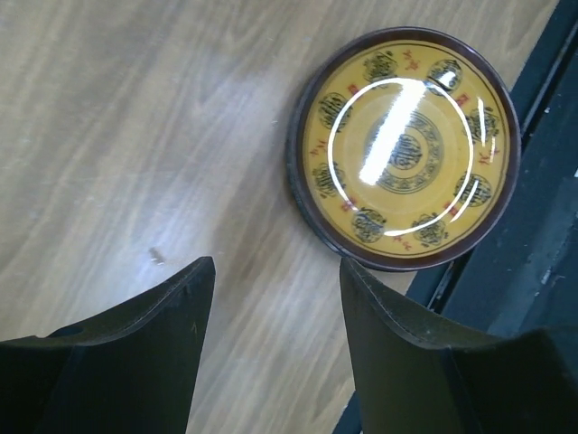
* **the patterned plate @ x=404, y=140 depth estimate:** 233 mm
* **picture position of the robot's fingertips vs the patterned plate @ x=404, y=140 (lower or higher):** lower
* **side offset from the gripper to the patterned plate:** right 81 mm
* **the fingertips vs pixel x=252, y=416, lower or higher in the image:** higher
